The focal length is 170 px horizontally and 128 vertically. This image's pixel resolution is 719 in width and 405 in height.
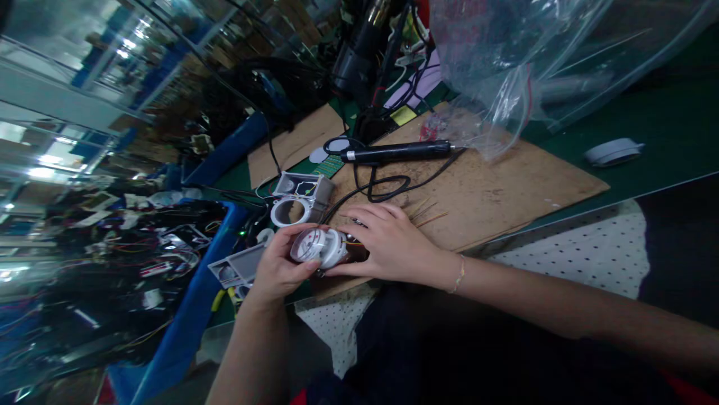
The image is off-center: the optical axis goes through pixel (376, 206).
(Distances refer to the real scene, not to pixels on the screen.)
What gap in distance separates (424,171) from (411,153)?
0.046m

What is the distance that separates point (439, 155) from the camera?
297 millimetres

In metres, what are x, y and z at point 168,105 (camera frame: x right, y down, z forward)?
(-4.916, -3.159, 4.116)

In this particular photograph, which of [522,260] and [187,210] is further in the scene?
[187,210]

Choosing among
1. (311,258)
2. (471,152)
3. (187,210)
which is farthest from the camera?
(187,210)

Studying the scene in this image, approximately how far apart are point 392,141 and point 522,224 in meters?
0.297

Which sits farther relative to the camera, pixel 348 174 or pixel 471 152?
pixel 348 174

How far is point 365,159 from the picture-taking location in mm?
340

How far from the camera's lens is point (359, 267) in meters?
0.226

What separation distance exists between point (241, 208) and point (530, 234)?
2.252ft

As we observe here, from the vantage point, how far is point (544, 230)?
0.311m

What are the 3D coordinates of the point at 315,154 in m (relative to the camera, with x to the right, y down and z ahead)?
(-0.163, -0.185, 0.475)

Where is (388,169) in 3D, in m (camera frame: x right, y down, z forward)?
(0.025, -0.094, 0.338)

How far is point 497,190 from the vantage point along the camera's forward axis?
0.244 metres

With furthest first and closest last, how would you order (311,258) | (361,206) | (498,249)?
(498,249) > (361,206) > (311,258)

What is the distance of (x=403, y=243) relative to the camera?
8.32 inches

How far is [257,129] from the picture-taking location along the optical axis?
1.998 feet

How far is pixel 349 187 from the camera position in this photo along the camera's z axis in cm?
36.4

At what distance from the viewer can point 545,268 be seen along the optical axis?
0.303 meters

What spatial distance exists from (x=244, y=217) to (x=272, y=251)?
1.149 feet

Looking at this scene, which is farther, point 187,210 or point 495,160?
point 187,210

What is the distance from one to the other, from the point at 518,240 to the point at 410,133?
1.141 ft

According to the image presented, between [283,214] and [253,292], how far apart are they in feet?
0.603
